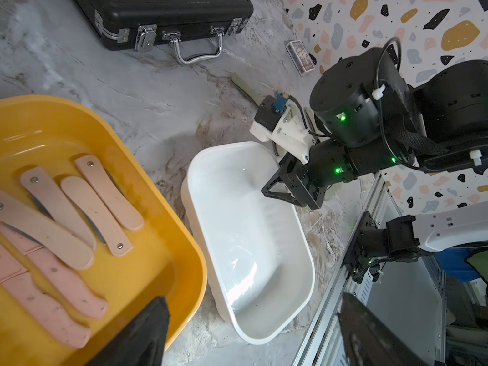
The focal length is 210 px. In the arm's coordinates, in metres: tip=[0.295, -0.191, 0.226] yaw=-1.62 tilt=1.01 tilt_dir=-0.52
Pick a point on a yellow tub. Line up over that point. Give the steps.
Yellow tub: at (14, 133)
Spot straight below the gripper: (152, 287)
Offset right in the image ≈ -0.149 m
Offset up in the image ≈ 0.129 m
Image right, in the arm's axes = (cos(yaw), sin(yaw)) = (cos(-1.62), sin(-1.62)) = (-0.049, -0.999)
Image up, in the arm's axes = (-sin(yaw), cos(yaw)) = (0.999, -0.049)
Move = offset right × image right + offset up × image up = -0.149 × (-0.049, -0.999) + 0.129 × (0.999, -0.049) = (0.136, 0.143) m
Target = tip + move = (0.295, -0.191) + (0.136, 0.143) = (0.431, -0.048) m
Length of the move = √(0.136² + 0.143²) = 0.197 m
Already lined up (within 0.02 m)? 0.197 ≥ 0.02, so no
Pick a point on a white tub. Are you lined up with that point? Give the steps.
White tub: at (248, 233)
Spot straight below the gripper: (152, 287)
Offset right in the image ≈ 0.138 m
Offset up in the image ≈ 0.073 m
Image right, in the arm's axes = (cos(yaw), sin(yaw)) = (cos(-1.62), sin(-1.62)) = (-0.049, -0.999)
Image up, in the arm's axes = (-sin(yaw), cos(yaw)) = (0.999, -0.049)
Move = offset right × image right + offset up × image up = 0.138 × (-0.049, -0.999) + 0.073 × (0.999, -0.049) = (0.066, -0.141) m
Target = tip + move = (0.295, -0.191) + (0.066, -0.141) = (0.361, -0.332) m
Length of the move = √(0.066² + (-0.141)²) = 0.156 m
Lined up (within 0.02 m)? 0.156 ≥ 0.02, so no
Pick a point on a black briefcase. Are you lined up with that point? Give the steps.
Black briefcase: at (139, 19)
Spot straight below the gripper: (152, 287)
Offset right in the image ≈ -0.079 m
Offset up in the image ≈ 0.300 m
Image right, in the arm's axes = (cos(yaw), sin(yaw)) = (cos(-1.62), sin(-1.62)) = (-0.049, -0.999)
Image up, in the arm's axes = (-sin(yaw), cos(yaw)) = (0.999, -0.049)
Move = offset right × image right + offset up × image up = -0.079 × (-0.049, -0.999) + 0.300 × (0.999, -0.049) = (0.304, 0.064) m
Target = tip + move = (0.295, -0.191) + (0.304, 0.064) = (0.599, -0.127) m
Length of the move = √(0.304² + 0.064²) = 0.311 m
Lined up (within 0.02 m)? 0.311 ≥ 0.02, so no
